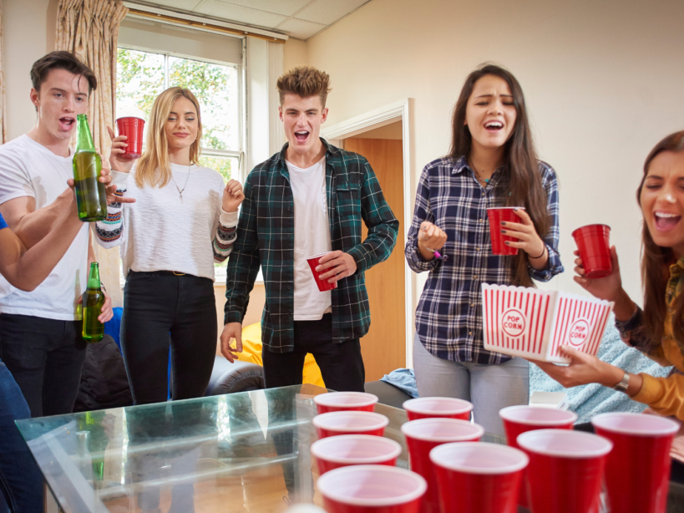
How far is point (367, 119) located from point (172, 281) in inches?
47.1

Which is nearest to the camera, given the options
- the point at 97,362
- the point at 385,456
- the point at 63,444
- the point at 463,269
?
the point at 385,456

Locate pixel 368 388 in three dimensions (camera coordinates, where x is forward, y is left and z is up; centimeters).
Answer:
(167, -8, -42)

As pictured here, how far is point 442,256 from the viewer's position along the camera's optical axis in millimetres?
846

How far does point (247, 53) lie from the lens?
239cm

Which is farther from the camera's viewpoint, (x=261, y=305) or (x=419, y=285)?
(x=261, y=305)

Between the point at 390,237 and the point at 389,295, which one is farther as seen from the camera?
the point at 389,295

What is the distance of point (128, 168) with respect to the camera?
980 mm

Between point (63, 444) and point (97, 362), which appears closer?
point (63, 444)

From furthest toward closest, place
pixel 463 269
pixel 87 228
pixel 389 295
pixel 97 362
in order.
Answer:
pixel 389 295, pixel 97 362, pixel 87 228, pixel 463 269

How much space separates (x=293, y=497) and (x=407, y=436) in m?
0.20

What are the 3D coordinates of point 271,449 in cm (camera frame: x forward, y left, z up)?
(64, 9, -24)

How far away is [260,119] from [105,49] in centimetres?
77

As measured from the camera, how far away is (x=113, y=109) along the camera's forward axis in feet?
7.67

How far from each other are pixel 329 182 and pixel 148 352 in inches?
20.6

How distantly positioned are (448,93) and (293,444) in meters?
1.49

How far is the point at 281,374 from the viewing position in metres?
1.14

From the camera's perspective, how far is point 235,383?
1.95 meters

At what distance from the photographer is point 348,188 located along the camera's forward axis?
1.15 m

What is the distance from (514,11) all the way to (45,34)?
173 centimetres

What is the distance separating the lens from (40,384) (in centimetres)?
96

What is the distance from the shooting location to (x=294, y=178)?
117 cm

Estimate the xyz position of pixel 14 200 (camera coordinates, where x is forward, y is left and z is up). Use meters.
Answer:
(0.89, 0.56, 0.10)
